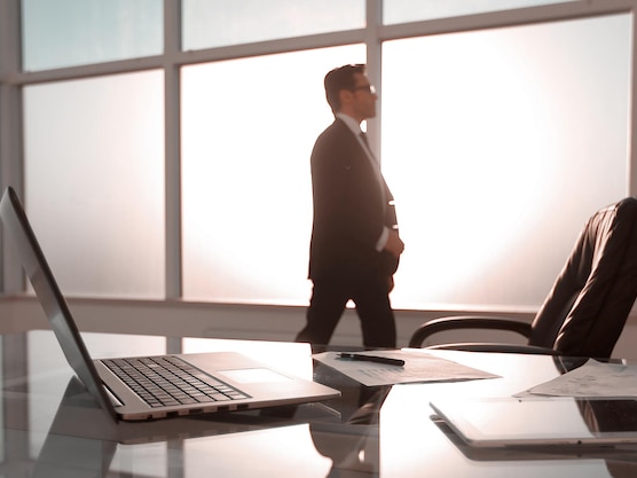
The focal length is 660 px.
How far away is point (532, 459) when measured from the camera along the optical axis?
25.4 inches

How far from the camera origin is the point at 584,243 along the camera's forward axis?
77.1 inches

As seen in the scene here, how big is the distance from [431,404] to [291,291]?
3.51 m

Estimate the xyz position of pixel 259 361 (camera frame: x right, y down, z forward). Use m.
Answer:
(-0.10, 0.21, 1.15)

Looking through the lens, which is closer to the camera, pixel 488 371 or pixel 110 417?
pixel 110 417

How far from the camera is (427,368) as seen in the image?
1151mm

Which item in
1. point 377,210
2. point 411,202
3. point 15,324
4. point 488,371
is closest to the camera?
point 488,371

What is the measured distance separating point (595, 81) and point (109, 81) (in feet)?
10.8

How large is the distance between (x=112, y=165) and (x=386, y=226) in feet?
8.54

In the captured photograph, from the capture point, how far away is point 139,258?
188 inches

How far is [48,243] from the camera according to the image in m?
5.09

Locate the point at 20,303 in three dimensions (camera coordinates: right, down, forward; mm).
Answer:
(-2316, 498, 5078)

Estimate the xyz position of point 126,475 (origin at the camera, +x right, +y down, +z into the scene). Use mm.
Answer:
(-174, 214, 596)

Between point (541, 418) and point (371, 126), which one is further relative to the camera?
point (371, 126)

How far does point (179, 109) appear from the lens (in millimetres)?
4592

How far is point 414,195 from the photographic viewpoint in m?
4.02

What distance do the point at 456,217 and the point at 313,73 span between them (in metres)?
1.29

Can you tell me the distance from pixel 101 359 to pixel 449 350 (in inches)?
31.0

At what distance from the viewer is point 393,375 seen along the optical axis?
3.55 feet

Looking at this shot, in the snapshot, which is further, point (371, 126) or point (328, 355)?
point (371, 126)

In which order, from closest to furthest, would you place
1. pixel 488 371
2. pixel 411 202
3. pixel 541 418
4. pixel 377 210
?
pixel 541 418, pixel 488 371, pixel 377 210, pixel 411 202

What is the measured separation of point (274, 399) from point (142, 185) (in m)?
4.17

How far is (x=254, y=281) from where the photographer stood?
438 centimetres
